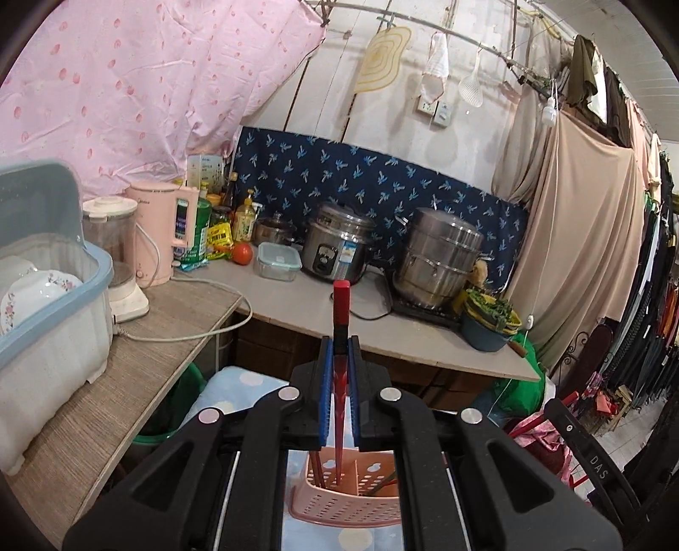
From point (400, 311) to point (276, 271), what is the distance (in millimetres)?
441

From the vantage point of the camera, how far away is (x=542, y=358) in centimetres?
110.1

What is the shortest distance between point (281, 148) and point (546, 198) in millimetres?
1255

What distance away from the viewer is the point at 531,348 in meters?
1.01

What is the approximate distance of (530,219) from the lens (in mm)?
990

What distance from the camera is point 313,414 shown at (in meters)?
0.07

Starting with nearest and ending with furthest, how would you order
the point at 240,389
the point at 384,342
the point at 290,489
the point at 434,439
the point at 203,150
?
the point at 434,439 → the point at 290,489 → the point at 240,389 → the point at 384,342 → the point at 203,150

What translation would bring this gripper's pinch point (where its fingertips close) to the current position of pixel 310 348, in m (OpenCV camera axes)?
(-0.095, 0.201, 0.681)

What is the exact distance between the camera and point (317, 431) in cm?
6.5

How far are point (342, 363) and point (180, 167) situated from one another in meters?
0.98

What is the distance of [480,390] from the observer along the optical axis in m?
0.87

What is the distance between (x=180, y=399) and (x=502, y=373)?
986 millimetres

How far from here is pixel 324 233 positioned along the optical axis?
889 mm

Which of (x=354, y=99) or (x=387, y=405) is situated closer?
(x=387, y=405)

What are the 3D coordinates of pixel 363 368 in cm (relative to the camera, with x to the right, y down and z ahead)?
(0.9, 3.6, 9.6)

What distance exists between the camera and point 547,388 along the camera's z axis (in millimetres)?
873

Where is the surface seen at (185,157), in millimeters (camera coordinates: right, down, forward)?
(-596, -454, 801)

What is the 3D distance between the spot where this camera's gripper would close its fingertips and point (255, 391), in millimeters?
416

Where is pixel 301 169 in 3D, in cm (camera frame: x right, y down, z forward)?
(-17.2, -46.9, 108.5)

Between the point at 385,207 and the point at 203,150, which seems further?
the point at 385,207

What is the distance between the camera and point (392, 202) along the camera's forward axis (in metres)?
1.10

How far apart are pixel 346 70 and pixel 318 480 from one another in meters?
1.45

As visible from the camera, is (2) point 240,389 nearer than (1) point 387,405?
No

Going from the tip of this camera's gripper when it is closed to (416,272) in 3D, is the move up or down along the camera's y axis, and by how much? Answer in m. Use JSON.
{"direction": "up", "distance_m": 0.044}

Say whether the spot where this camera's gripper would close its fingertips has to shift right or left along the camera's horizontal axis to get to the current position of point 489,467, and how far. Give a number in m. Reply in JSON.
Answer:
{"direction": "right", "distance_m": 0.036}

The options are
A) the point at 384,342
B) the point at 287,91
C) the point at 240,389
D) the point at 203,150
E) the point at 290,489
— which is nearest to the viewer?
the point at 290,489

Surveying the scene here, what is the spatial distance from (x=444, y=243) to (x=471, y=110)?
848 mm
